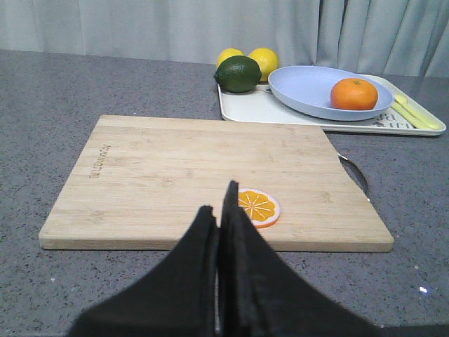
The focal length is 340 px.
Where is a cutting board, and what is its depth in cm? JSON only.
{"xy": [144, 175], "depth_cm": 38.8}
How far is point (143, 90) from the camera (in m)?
0.637
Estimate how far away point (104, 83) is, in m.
0.647
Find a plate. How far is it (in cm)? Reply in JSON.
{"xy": [303, 87], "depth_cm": 71.7}
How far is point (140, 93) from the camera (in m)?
0.626
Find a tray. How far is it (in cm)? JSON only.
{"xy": [259, 107], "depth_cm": 61.3}
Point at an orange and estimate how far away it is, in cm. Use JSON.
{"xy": [353, 94], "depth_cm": 55.9}
